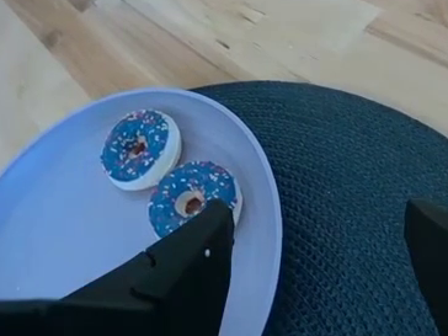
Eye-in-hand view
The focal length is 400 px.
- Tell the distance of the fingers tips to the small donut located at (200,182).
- Around 11.1 centimeters to the small donut located at (200,182).
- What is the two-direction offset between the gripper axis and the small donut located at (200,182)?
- The in-plane displacement from the gripper axis to the small donut located at (200,182) amounts to 5.3 centimeters left and 3.5 centimeters down.
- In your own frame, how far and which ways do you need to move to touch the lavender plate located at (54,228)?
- It's 14.6 centimeters left, 7.3 centimeters down and 10.8 centimeters forward.
